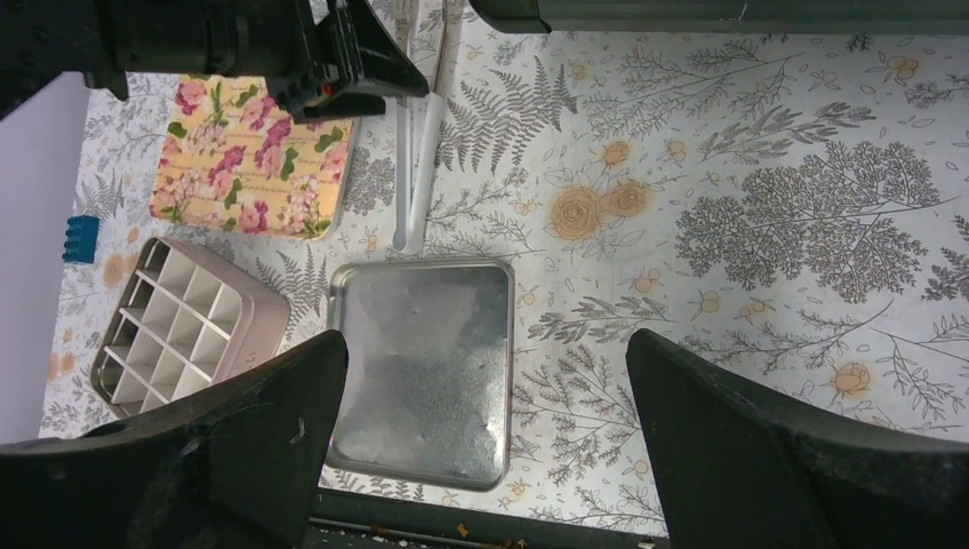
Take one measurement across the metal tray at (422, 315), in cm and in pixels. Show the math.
Physical size ≈ 18.8 cm
Opposite edges: (419, 480), (421, 260)
Apparent size = √((421 - 419)² + (480 - 260)²) = 220 px
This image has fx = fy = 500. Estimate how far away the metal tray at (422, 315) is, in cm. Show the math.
Depth = focal length × physical size / apparent size = 500 × 18.8 / 220 = 42.7 cm
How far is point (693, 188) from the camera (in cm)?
36.1
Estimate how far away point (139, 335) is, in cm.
51.5
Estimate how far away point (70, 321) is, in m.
0.663
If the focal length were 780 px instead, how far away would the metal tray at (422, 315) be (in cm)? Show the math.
Depth = focal length × physical size / apparent size = 780 × 18.8 / 220 = 66.7 cm
